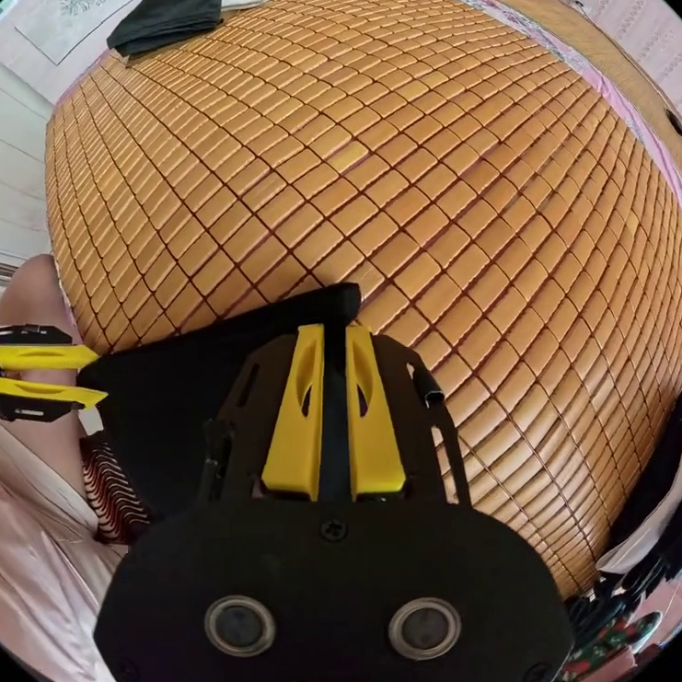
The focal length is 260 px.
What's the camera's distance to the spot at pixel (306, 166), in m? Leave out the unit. 0.158
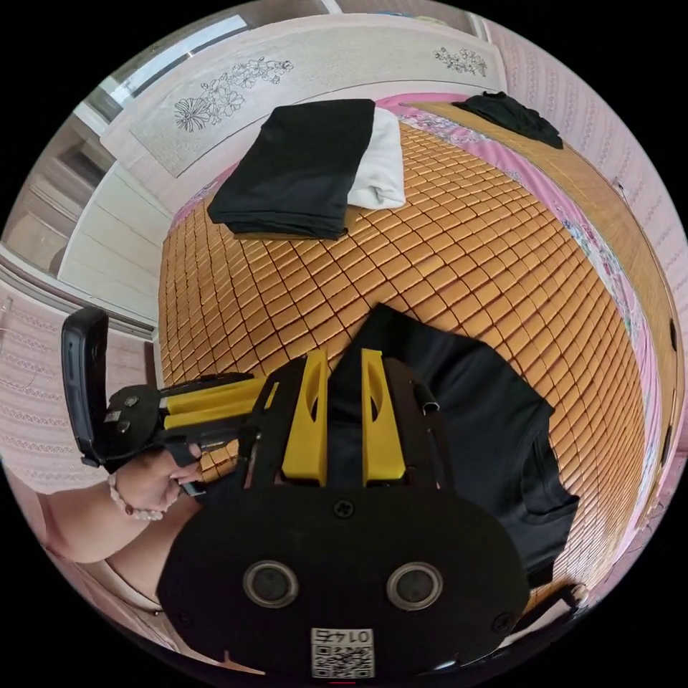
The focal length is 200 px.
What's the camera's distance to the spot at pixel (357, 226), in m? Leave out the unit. 0.218
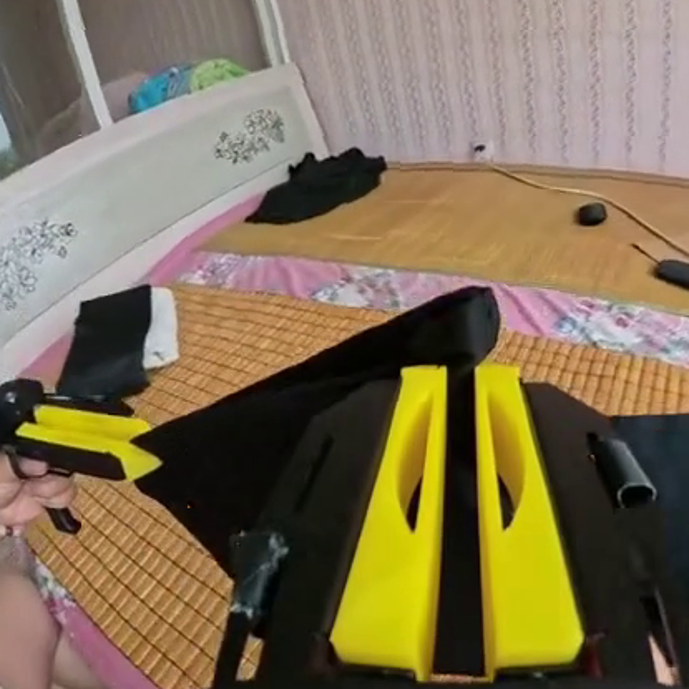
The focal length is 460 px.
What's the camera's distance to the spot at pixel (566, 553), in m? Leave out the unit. 0.063
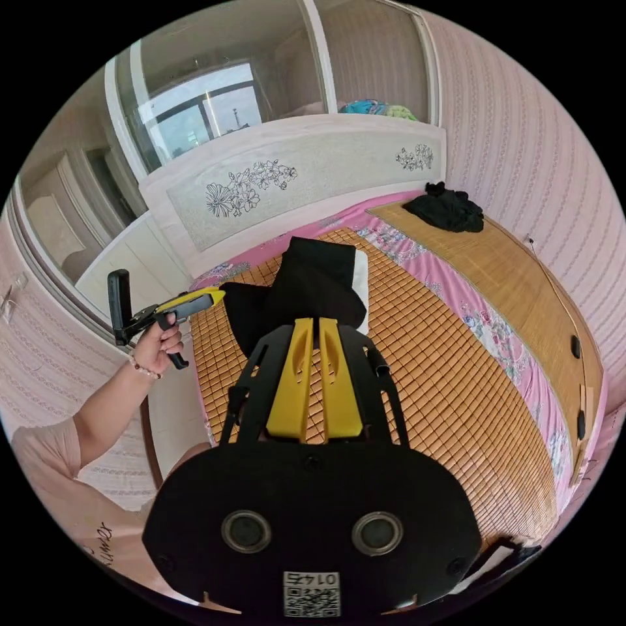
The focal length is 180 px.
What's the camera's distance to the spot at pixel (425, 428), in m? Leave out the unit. 0.291
